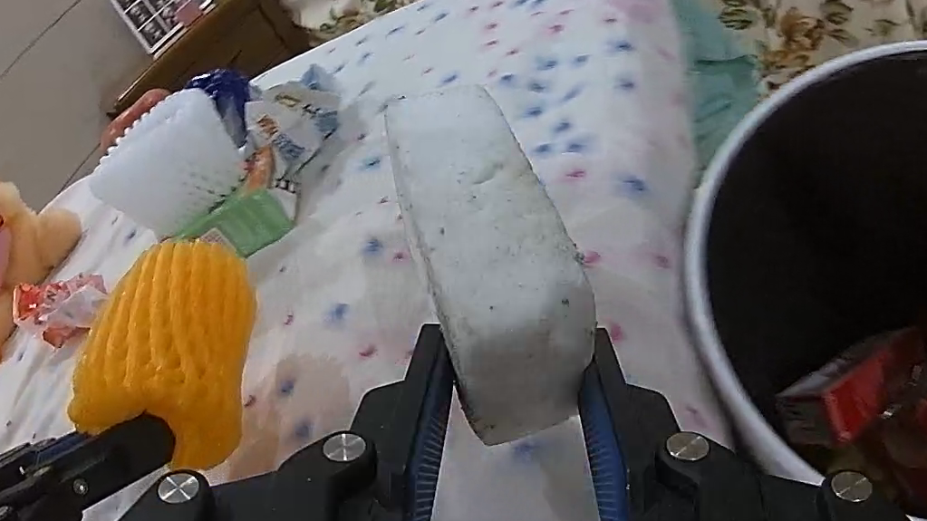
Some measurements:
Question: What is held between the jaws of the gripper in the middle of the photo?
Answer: The gripper is holding a white, foam-like block with small dark specks on it.

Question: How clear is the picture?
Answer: The picture is somewhat soft and grainy, but the main objects are still easy to make out.

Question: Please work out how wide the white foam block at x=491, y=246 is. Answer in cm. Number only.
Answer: 2.7

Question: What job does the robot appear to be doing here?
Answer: It seems to be clearing scattered trash off a cloth-covered surface and putting it into a bin.

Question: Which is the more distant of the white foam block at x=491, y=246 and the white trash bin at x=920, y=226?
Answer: white trash bin

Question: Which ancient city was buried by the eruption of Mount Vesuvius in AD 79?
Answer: Pompeii was buried by the eruption of Mount Vesuvius in AD 79.

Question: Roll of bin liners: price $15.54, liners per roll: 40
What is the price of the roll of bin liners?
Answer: The roll of bin liners costs $15.54.

